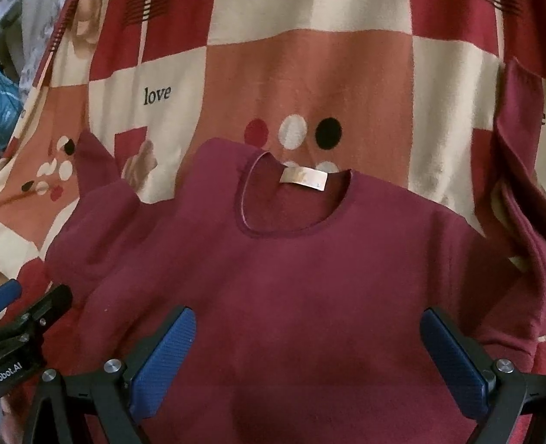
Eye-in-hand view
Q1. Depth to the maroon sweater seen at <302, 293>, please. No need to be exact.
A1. Roughly 18 cm.

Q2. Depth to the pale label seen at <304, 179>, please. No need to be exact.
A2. Roughly 26 cm.

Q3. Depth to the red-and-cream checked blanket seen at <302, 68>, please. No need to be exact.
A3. Roughly 25 cm.

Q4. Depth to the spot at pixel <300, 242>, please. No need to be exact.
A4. Roughly 21 cm.

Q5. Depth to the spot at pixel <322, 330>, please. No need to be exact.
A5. Roughly 16 cm.

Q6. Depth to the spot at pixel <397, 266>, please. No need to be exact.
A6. Roughly 18 cm.

